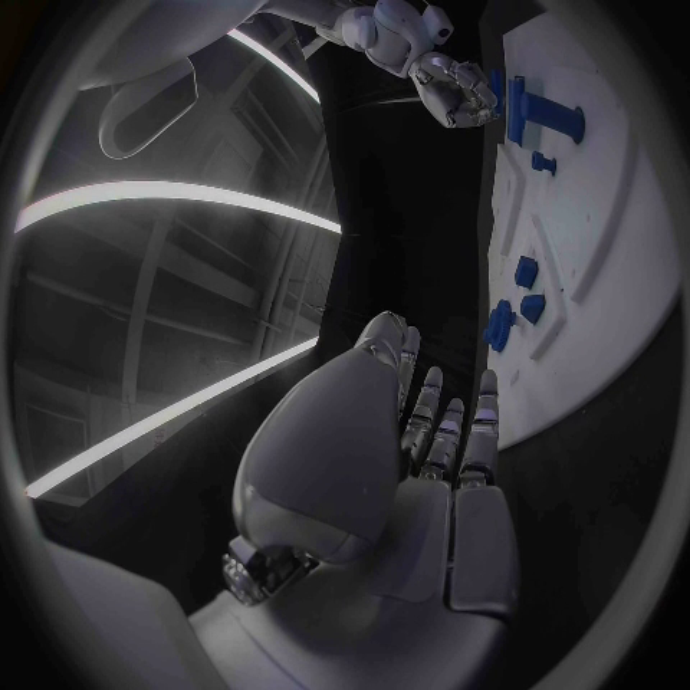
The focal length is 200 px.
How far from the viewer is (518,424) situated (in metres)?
0.131

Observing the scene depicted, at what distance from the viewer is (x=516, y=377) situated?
0.505 ft

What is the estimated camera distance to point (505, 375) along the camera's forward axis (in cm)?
18.7

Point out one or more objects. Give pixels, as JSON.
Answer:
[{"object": "board", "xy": [604, 288]}]
